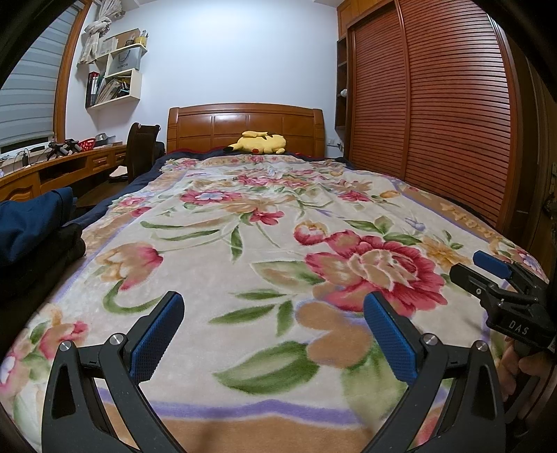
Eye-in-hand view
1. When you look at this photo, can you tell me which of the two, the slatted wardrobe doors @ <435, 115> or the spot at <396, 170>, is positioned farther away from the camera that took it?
spot at <396, 170>
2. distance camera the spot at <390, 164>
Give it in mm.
1058
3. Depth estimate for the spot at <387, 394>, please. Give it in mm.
134
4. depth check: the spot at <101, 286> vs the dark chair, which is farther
dark chair
